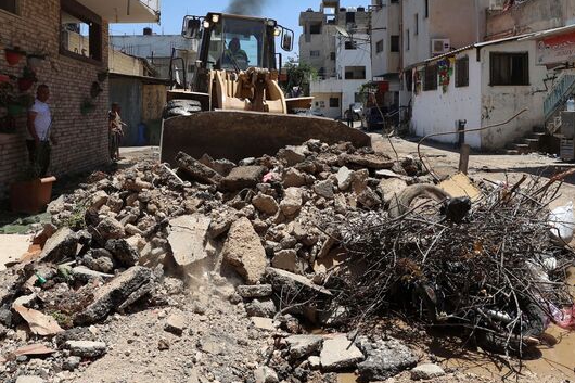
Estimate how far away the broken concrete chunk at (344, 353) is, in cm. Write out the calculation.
Edge pixels: (318, 355), (364, 355)
Real span ≈ 27.6 cm
Span in the image = 364 − 318 = 46 px
Focal length ≈ 560 px
Depth = focal length × real span / span in the image = 560 × 27.6 / 46 = 336.0 cm
